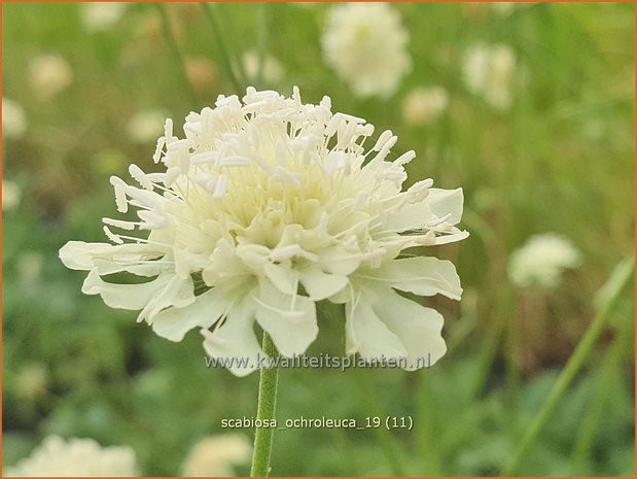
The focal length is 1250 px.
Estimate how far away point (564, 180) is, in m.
0.631
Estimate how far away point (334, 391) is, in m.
0.499
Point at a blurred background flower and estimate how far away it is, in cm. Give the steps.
Position in the image: (542, 261)
Opposite edges: (508, 275), (575, 248)
Size in the image = √((575 - 508)² + (275 - 248)²) = 72 px
True size ≈ 2.8 cm
Distance = focal length · true size / size in the image = 1250 · 2.8 / 72 = 48.6 cm
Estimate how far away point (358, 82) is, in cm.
53.9
